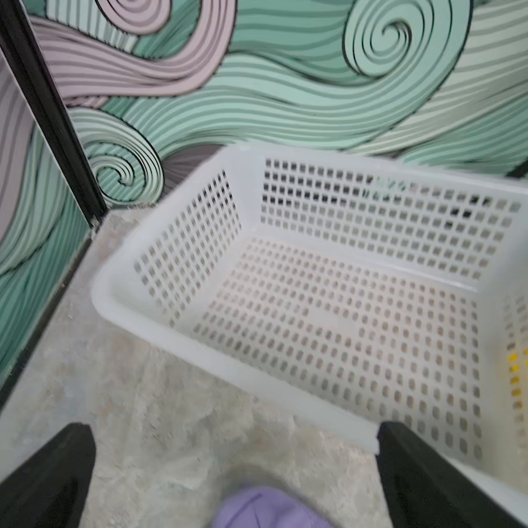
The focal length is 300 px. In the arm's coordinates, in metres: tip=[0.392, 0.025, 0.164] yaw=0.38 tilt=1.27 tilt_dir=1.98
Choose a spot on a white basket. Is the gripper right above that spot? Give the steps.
White basket: at (375, 288)
Spot straight below the gripper: (254, 514)
Error right in the picture ≈ 0.140 m
Error up in the picture ≈ 0.179 m
Picture right, in the arm's axes = (cos(yaw), sin(yaw)) = (cos(0.38), sin(0.38)) = (0.929, 0.371)
Picture up, in the arm's axes = (-sin(yaw), cos(yaw)) = (-0.371, 0.929)
Move = error right × picture right + error up × picture up = 0.140 × (0.929, 0.371) + 0.179 × (-0.371, 0.929) = (0.064, 0.218) m
New position = tip + move = (0.392, 0.025) + (0.064, 0.218) = (0.456, 0.243) m
Distance to move = √(0.064² + 0.218²) = 0.227 m
Lined up (within 0.02 m)? 0.227 ≥ 0.02, so no
